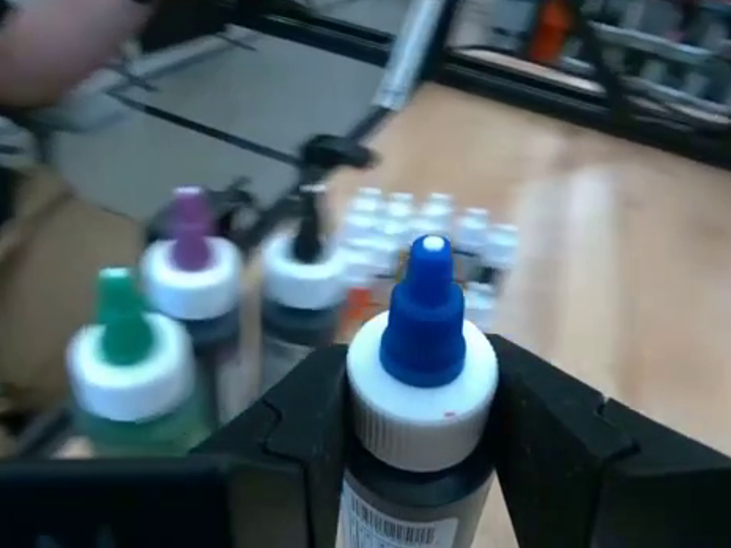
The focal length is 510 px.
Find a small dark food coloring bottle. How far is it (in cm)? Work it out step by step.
Position in the image: (423, 366)
Edges: (350, 388), (494, 394)
Size in the image = √((494 - 350)² + (394 - 388)²) = 144 px
Real size ≈ 2.4 cm
Depth = focal length · real size / size in the image = 510 · 2.4 / 144 = 8.5 cm
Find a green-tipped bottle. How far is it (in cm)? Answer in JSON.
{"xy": [139, 413], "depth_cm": 13.0}
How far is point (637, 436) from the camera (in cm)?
6.3
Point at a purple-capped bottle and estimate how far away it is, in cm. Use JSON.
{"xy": [192, 263], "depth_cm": 15.4}
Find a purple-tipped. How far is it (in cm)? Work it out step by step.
Position in the image: (192, 214)
Edges: (191, 271), (193, 188)
Size in the image = √((193 - 191)² + (271 - 188)²) = 83 px
Real size ≈ 2.5 cm
Depth = focal length · real size / size in the image = 510 · 2.5 / 83 = 15.4 cm
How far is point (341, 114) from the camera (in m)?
2.393
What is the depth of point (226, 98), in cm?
234.4
